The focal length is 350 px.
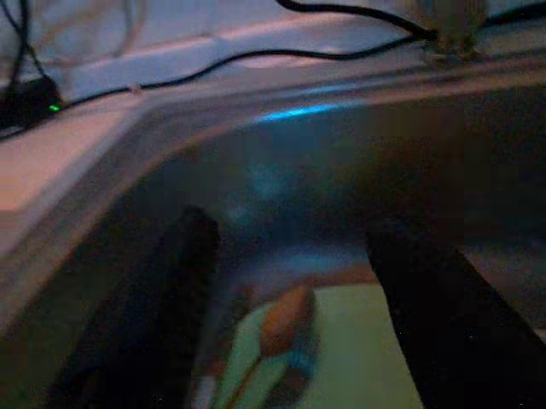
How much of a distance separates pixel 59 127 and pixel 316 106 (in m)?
0.261

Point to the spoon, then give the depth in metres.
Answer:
(287, 320), 0.288 metres

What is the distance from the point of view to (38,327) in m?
0.165

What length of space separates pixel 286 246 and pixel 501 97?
0.208m

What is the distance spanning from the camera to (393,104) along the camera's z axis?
250mm

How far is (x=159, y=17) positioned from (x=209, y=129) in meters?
0.154

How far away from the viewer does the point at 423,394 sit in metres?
0.069

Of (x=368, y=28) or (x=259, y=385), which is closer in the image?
(x=259, y=385)

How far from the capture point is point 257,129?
0.272 metres

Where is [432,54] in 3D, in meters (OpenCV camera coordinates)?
(0.131, -0.112, 0.272)

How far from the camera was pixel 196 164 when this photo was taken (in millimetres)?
267

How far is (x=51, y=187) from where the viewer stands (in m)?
0.249

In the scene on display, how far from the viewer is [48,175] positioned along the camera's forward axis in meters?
0.266

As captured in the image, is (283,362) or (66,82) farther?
(66,82)

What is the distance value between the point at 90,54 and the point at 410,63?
0.327m

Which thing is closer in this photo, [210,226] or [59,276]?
[210,226]

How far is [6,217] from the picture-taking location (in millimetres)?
228

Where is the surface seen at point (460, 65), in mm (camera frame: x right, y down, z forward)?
(144, -97, 257)
